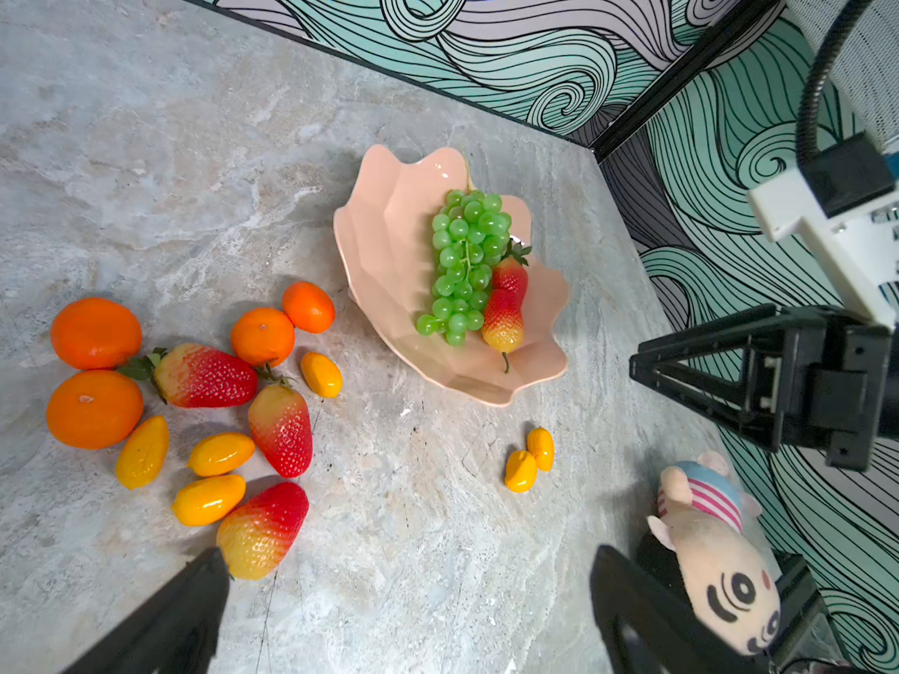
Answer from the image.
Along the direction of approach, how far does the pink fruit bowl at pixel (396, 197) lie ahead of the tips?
Approx. 33.4 centimeters.
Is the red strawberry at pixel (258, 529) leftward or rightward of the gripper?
I'm going with left.
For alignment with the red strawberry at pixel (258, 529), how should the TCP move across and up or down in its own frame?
Move 8.7 centimeters left and 10.2 centimeters down.
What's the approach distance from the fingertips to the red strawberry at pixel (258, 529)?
Still 9.3 centimeters.
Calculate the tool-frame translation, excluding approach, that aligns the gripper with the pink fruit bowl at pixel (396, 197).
Shift 0.8 centimeters left and 4.3 centimeters up.
